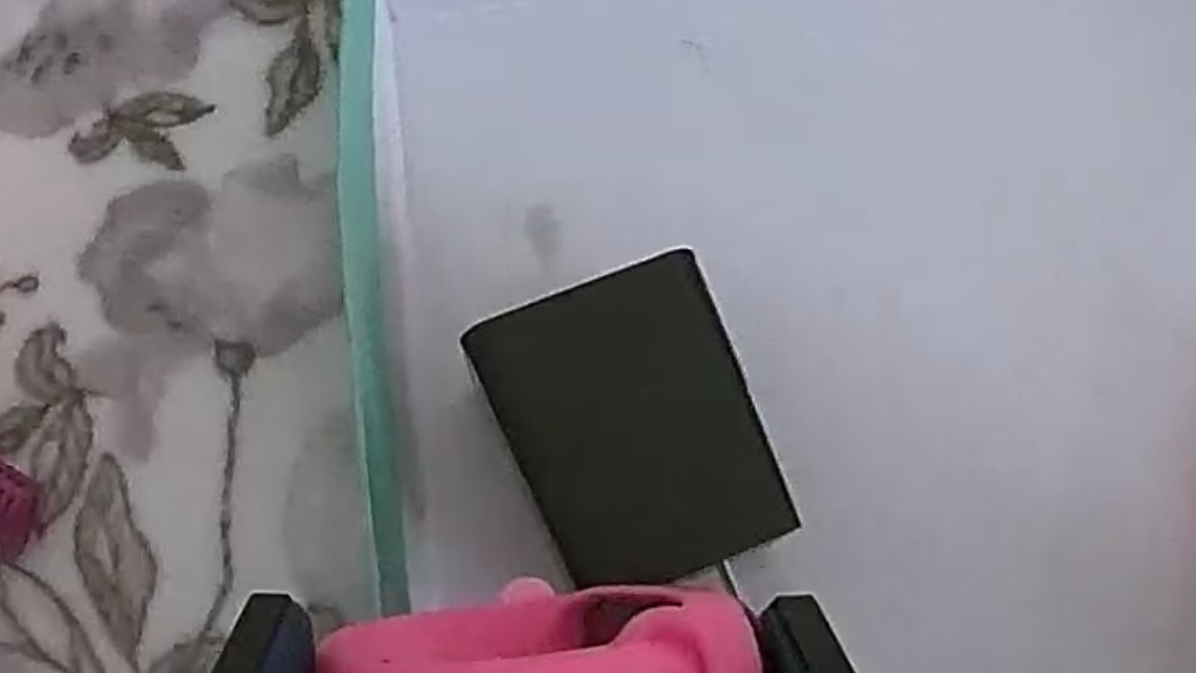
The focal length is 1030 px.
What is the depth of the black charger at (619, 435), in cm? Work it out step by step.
True size ≈ 3.9 cm
Opposite edges: (521, 476), (747, 384)
Size in the image = √((747 - 521)² + (476 - 384)²) = 244 px
Distance = focal length × true size / size in the image = 1030 × 3.9 / 244 = 16.5 cm
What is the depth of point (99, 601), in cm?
18.7
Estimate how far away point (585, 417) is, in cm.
16.3
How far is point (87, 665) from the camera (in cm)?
18.3
